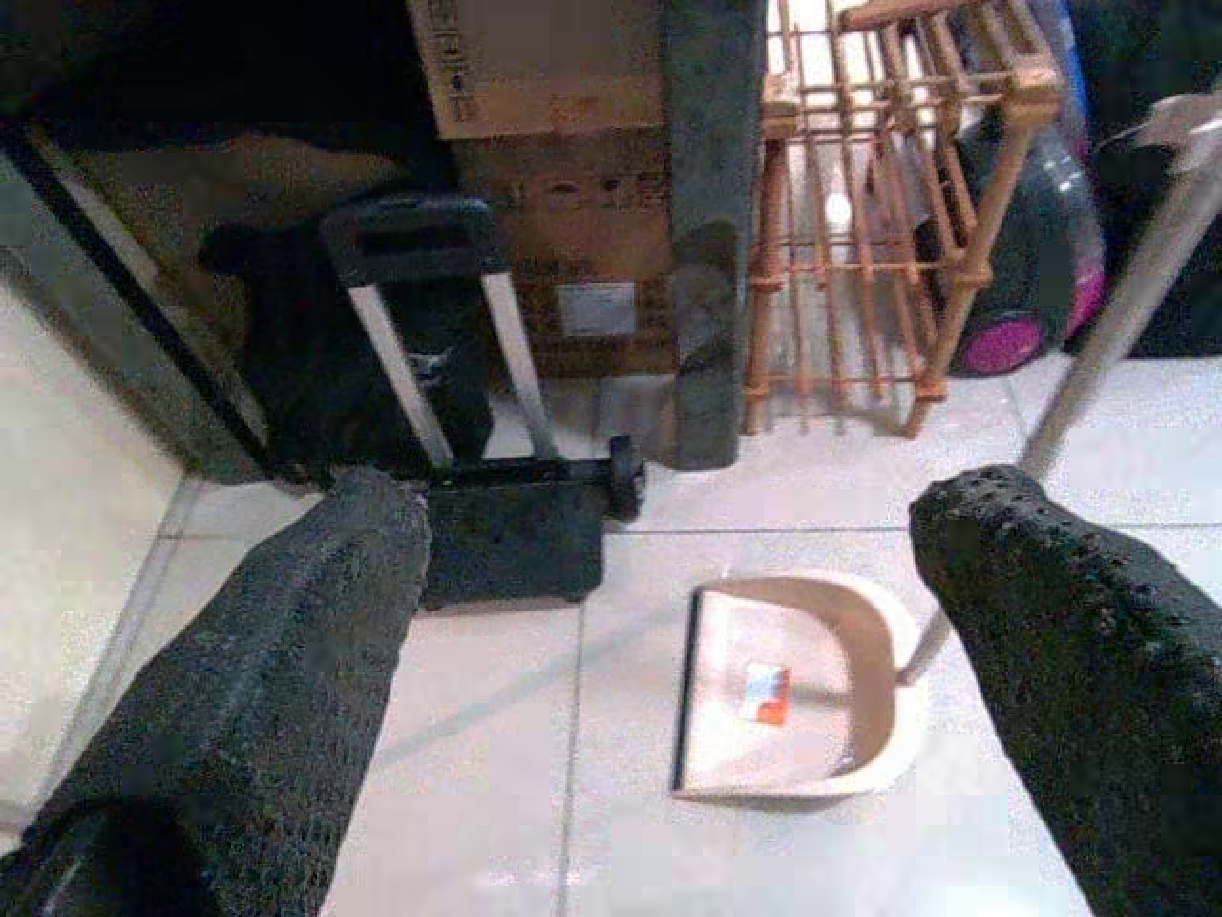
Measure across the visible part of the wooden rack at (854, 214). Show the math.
Actual size ≈ 23.8 cm
Edges: (758, 207), (999, 225)
Size in pixels = √((999 - 758)² + (225 - 207)²) = 242 px
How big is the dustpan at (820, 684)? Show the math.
Actual size ≈ 24.5 cm
Edges: (684, 684), (925, 684)
Size in pixels = 925 - 684 = 241 px
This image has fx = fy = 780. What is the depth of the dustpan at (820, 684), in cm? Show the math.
Depth = focal length × actual size / size in pixels = 780 × 24.5 / 241 = 79.3 cm
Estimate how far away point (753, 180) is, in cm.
68.9
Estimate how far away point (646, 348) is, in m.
1.081
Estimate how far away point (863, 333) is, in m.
1.109
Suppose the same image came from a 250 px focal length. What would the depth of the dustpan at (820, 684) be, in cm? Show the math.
Depth = focal length × actual size / size in pixels = 250 × 24.5 / 241 = 25.4 cm
